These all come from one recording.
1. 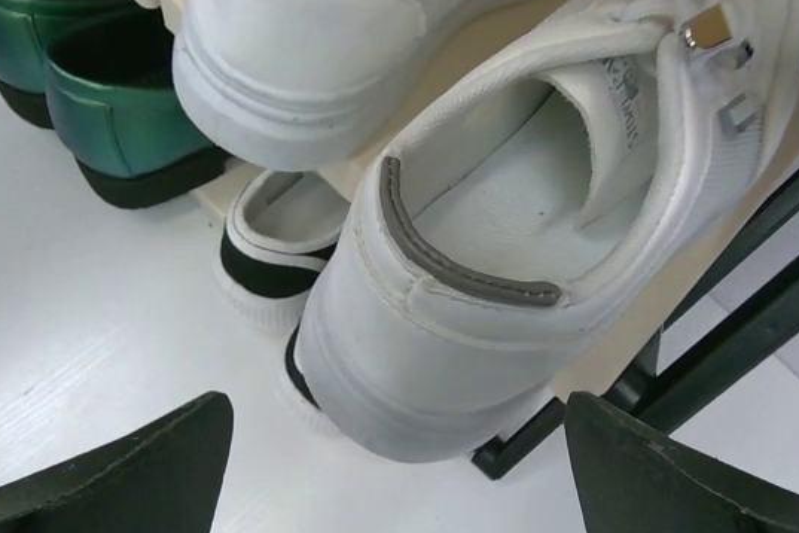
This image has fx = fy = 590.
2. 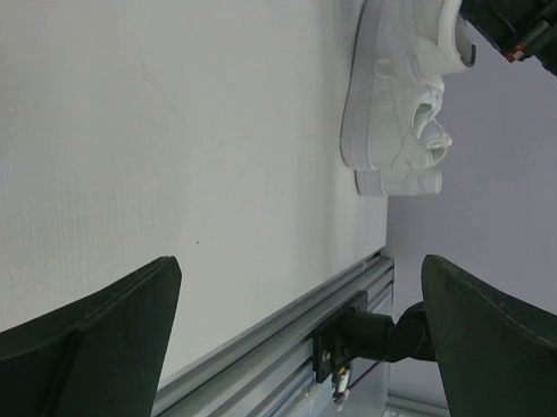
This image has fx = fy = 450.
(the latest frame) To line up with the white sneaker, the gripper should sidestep right.
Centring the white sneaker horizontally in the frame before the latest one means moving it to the left.
